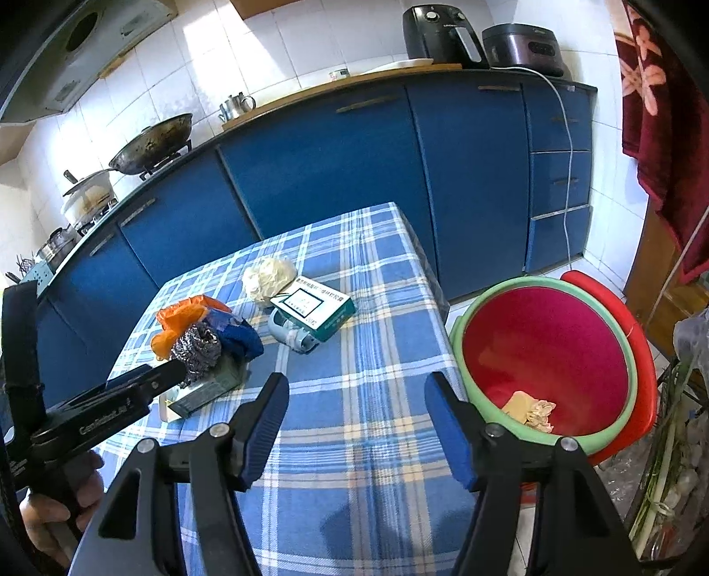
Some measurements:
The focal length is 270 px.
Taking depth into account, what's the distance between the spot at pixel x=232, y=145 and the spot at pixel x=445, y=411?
65.9 cm
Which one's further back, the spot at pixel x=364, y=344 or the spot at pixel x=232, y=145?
The spot at pixel x=232, y=145
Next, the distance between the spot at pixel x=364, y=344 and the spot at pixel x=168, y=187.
64.5 cm
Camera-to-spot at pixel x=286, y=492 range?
15.9 cm
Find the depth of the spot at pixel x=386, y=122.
52.9 cm
